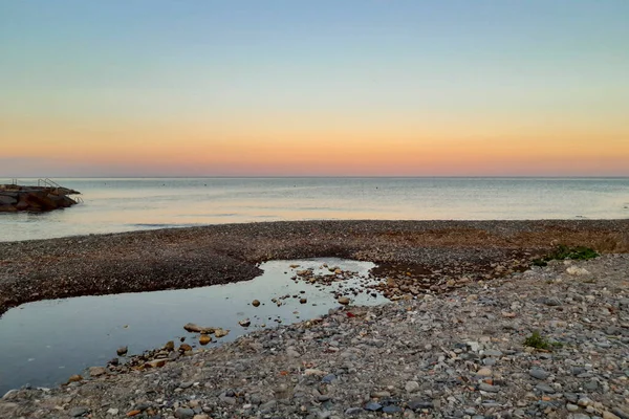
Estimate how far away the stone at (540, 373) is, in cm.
705.5
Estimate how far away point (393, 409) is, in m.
6.363
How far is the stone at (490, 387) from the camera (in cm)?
674.2
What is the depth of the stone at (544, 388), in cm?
659.4
